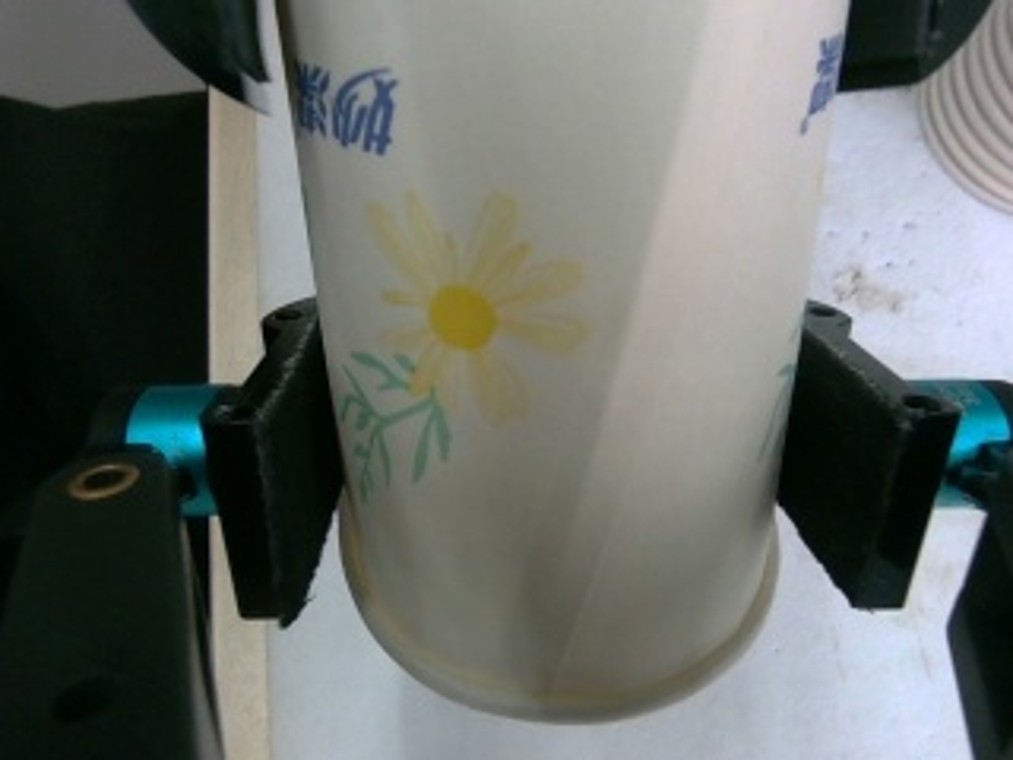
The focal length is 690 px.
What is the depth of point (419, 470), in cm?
7.8
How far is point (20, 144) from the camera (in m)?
0.300
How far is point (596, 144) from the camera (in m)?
0.060
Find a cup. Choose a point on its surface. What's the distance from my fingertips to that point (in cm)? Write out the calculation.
Where the fingertips would meet: pixel (547, 419), depth: about 11.2 cm
Cup: pixel (561, 150), depth: about 6.0 cm
Forward = object depth - fingertip depth = 6.0 - 11.2 = -5.2 cm
Right of the fingertips: about -0.3 cm
Down from the fingertips: about -2.7 cm
Straight-line distance = sqrt(forward^2 + right^2 + down^2) = sqrt((-5.2)^2 + (-0.3)^2 + (-2.7)^2) = 5.9 cm
